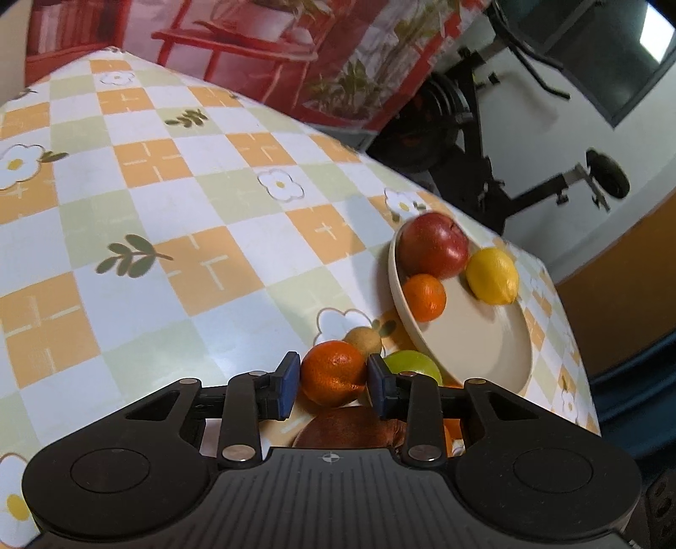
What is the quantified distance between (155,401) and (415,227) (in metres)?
0.218

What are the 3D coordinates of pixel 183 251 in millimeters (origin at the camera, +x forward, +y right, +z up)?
(182, -93, 22)

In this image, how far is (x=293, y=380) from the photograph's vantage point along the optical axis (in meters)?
0.126

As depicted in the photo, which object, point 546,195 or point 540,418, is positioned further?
point 546,195

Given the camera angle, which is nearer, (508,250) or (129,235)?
(129,235)

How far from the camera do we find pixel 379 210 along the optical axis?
1.047ft

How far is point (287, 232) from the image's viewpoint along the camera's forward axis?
0.236 metres

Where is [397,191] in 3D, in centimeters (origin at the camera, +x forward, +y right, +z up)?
(36.7, 8.1, 11.5)

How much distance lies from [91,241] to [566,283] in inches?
38.82

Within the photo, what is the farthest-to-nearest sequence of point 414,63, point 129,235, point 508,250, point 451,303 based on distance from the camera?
point 414,63, point 508,250, point 451,303, point 129,235

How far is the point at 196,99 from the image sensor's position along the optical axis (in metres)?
0.276

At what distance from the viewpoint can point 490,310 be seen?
319 millimetres

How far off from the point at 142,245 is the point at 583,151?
1.504 metres

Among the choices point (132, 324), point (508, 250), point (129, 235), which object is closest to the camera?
point (132, 324)

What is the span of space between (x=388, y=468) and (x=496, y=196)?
1231 mm

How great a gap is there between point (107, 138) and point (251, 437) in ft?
0.856

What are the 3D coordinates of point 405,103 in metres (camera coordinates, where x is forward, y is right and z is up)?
(1.092, 0.302, 0.737)

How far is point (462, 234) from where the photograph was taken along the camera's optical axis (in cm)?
25.1

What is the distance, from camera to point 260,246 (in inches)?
8.46

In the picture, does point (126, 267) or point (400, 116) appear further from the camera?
point (400, 116)

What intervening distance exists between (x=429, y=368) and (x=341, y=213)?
0.167 m

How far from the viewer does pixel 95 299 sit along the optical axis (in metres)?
0.136

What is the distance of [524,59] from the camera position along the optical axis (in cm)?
88.6
